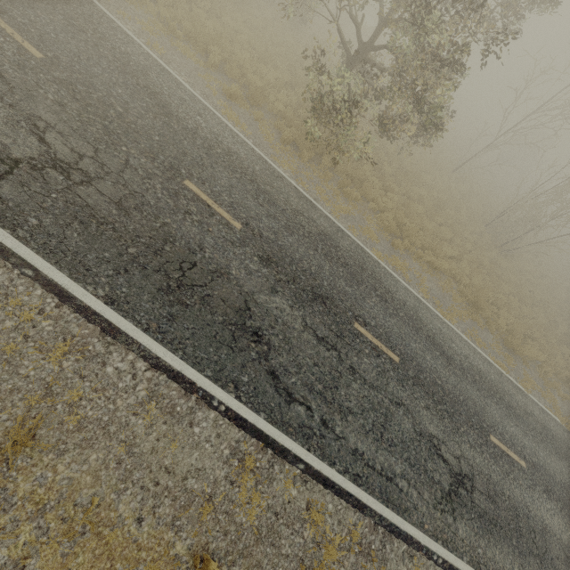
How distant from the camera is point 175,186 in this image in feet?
22.6

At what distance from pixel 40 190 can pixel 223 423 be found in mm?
5410

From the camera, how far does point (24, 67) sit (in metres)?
6.18

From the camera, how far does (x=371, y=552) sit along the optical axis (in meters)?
5.53

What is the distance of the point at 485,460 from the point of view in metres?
8.30

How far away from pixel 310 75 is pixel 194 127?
4.72 meters

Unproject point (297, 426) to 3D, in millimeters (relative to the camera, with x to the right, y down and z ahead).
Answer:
(243, 2858, 5770)

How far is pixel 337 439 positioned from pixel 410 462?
220 cm

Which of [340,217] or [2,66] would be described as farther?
[340,217]

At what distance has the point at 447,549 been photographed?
20.7 feet

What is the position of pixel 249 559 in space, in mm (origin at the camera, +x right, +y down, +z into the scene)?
(-555, 4331, 4492)

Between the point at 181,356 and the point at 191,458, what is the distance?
1671mm

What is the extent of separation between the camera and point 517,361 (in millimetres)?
13422

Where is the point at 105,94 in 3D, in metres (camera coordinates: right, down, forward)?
(-4.44, -4.71, 7.05)

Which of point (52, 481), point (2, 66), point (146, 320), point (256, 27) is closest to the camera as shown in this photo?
point (52, 481)

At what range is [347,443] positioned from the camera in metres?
6.18

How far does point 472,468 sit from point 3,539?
978 cm

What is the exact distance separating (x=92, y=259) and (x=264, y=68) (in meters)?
12.3

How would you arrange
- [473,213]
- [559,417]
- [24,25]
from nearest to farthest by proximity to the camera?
1. [24,25]
2. [559,417]
3. [473,213]

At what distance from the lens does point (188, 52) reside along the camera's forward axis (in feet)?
34.5

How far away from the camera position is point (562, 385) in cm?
1507

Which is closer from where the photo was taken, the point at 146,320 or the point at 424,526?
the point at 146,320

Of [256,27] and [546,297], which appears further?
[546,297]
